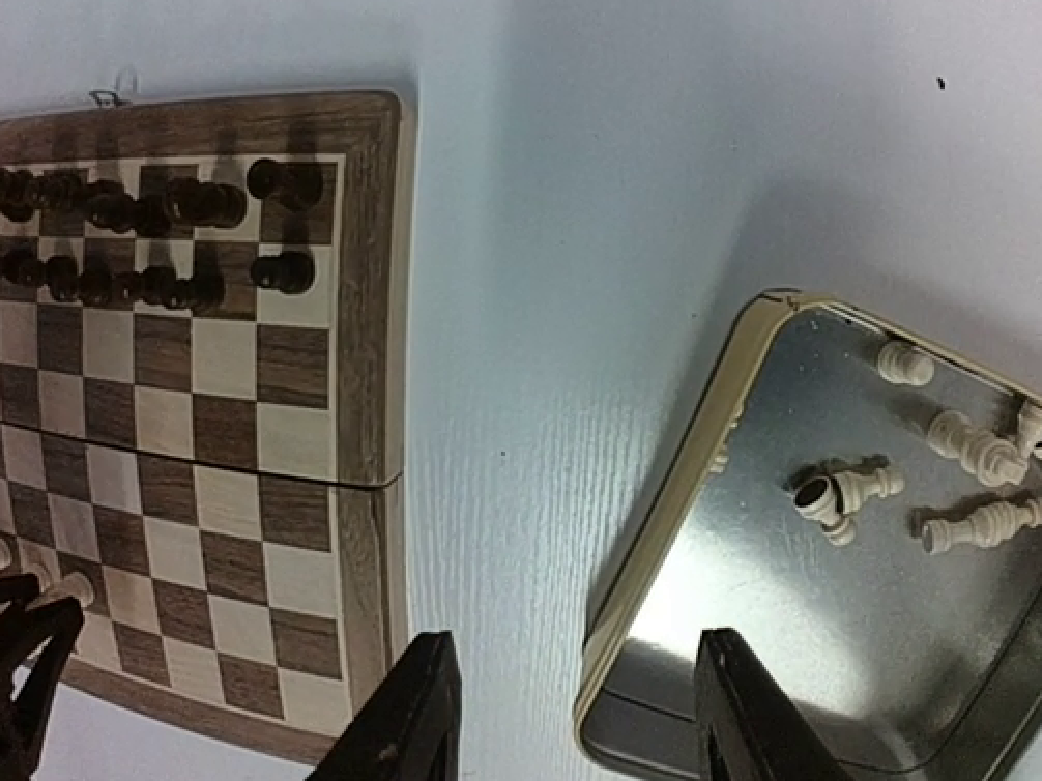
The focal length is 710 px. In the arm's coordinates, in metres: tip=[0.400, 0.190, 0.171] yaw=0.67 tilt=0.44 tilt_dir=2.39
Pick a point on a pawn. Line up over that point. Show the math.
Pawn: at (291, 270)
Where the gripper would land: (610, 424)
Gap right in the picture ≈ -0.107 m
Gap up in the picture ≈ 0.061 m
Picture right, in the arm's axes = (cos(yaw), sin(yaw)) = (cos(0.67), sin(0.67)) = (0.784, 0.621)
Picture up, in the arm's axes = (-sin(yaw), cos(yaw)) = (-0.621, 0.784)
Move = gap right * picture right + gap up * picture up = -0.107 * (0.784, 0.621) + 0.061 * (-0.621, 0.784) = (-0.122, -0.019) m
Goal = tip + move = (0.400, 0.190) + (-0.122, -0.019) = (0.278, 0.171) m
Distance to move = sqrt((-0.122)^2 + (-0.019)^2) = 0.123 m
Lined up already (within 0.02 m)? 0.123 >= 0.02, so no
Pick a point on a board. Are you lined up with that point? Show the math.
Board: at (197, 460)
Where the gripper would land: (610, 424)
Gap right in the picture ≈ -0.164 m
Gap up in the picture ≈ -0.013 m
Picture right, in the arm's axes = (cos(yaw), sin(yaw)) = (cos(0.67), sin(0.67)) = (0.784, 0.621)
Picture up, in the arm's axes = (-sin(yaw), cos(yaw)) = (-0.621, 0.784)
Move = gap right * picture right + gap up * picture up = -0.164 * (0.784, 0.621) + (-0.013) * (-0.621, 0.784) = (-0.121, -0.112) m
Goal = tip + move = (0.400, 0.190) + (-0.121, -0.112) = (0.279, 0.078) m
Distance to move = sqrt((-0.121)^2 + (-0.112)^2) = 0.165 m
Lined up (within 0.02 m)? 0.165 >= 0.02, so no
